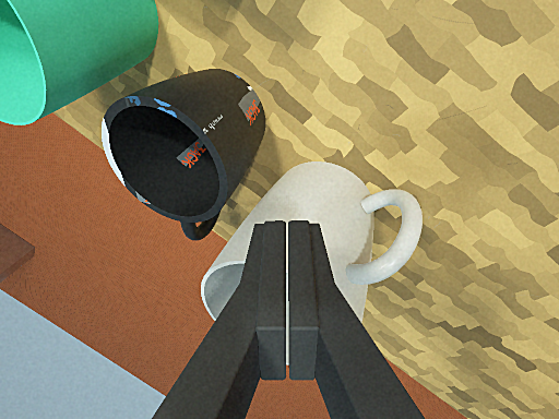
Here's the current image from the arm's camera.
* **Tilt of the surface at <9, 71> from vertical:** 3 degrees
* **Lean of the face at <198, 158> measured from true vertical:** 8 degrees
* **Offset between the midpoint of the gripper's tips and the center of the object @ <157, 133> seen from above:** 9.3 cm
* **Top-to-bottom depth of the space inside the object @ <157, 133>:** 7.2 cm
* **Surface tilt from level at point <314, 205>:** 87 degrees
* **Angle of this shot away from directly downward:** 43 degrees
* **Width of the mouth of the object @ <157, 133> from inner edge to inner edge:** 7.0 cm
